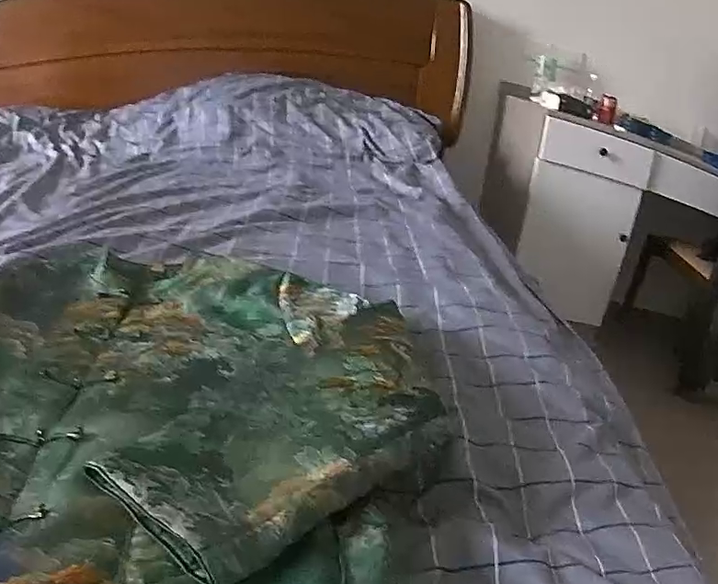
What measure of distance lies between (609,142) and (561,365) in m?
1.29

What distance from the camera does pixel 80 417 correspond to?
427 mm

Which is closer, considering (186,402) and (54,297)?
(186,402)

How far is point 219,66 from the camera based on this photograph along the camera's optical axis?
180.2cm

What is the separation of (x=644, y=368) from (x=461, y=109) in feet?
3.60

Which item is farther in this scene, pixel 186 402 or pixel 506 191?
pixel 506 191

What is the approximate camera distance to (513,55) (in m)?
1.99

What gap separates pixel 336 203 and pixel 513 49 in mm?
1297

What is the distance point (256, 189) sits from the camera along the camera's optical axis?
46.94 inches

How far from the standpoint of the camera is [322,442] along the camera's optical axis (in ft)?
1.34

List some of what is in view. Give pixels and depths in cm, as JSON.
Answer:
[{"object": "bed", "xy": [513, 440], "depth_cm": 51.5}, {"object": "white desk", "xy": [596, 183], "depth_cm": 173.7}, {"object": "wooden headboard", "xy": [219, 36], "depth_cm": 177.3}]

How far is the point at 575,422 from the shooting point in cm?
56.1

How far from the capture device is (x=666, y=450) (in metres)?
1.46

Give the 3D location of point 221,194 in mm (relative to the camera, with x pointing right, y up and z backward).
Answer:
(-273, 208, -1142)

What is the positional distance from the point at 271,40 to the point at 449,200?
36.43 inches

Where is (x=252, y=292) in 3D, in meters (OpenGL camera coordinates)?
(-0.124, 0.001, -0.665)

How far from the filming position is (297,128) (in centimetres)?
154.8

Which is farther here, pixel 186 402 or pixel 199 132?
pixel 199 132
